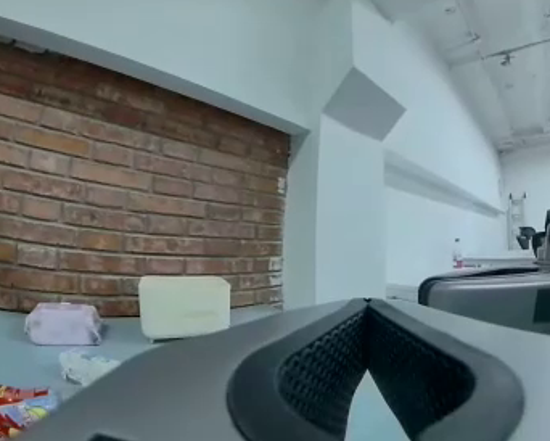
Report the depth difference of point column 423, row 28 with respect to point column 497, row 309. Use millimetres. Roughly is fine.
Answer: 1527
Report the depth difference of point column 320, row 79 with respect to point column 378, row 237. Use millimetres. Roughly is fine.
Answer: -136
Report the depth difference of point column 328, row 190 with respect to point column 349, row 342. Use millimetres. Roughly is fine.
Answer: 750
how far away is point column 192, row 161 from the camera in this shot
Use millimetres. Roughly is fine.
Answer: 790
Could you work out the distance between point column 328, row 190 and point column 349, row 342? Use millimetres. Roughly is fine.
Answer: 782
